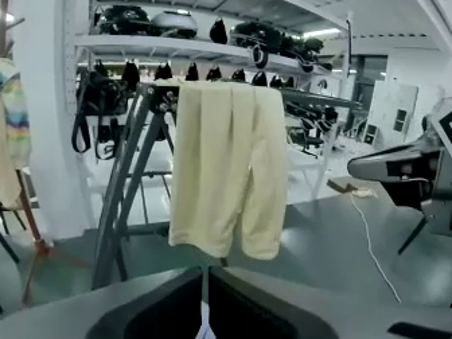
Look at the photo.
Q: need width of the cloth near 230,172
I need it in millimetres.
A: 251 mm
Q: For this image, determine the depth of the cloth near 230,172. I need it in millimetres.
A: 440 mm
